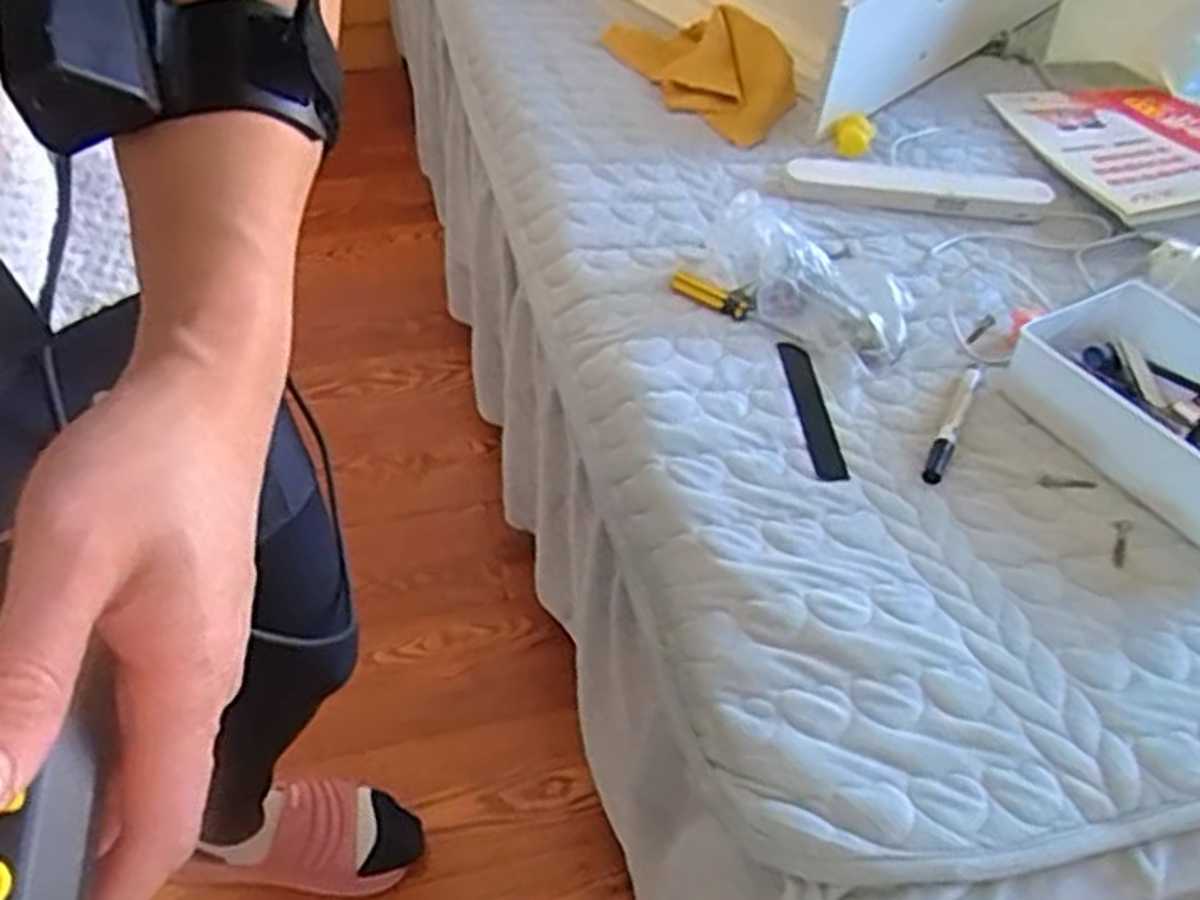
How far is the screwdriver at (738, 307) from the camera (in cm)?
80.1
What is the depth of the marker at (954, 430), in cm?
72.1
